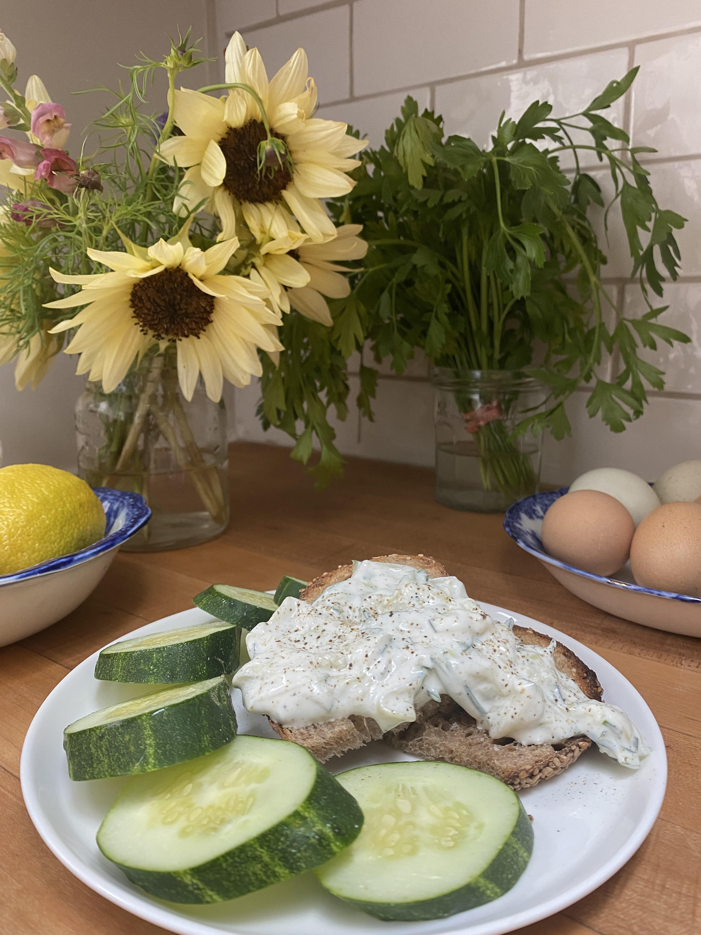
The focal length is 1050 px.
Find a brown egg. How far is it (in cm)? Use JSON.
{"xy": [588, 531], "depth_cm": 54.0}
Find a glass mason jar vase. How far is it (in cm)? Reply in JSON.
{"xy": [158, 452], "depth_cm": 62.4}
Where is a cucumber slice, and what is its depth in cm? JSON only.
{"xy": [228, 823], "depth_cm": 35.1}
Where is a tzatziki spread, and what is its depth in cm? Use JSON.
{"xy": [418, 665], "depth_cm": 40.8}
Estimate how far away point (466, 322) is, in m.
0.68
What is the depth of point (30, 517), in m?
0.50
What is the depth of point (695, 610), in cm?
49.5
